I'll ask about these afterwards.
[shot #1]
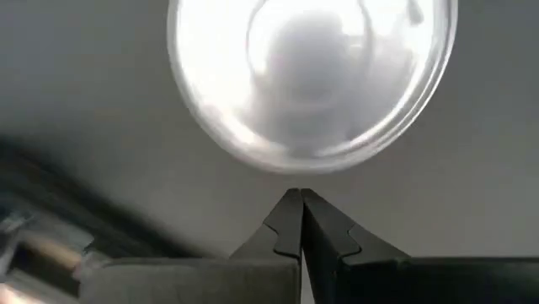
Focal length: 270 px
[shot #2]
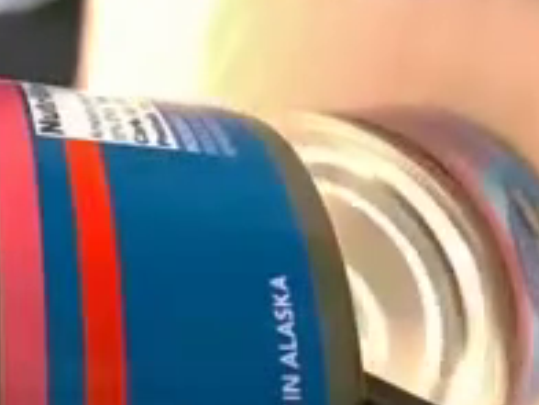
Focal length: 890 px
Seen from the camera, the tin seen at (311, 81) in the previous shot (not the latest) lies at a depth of 11.7 centimeters.
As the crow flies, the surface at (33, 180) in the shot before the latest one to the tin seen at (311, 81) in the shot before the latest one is 14.8 centimeters.
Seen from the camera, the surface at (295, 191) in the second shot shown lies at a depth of 9.8 centimeters.
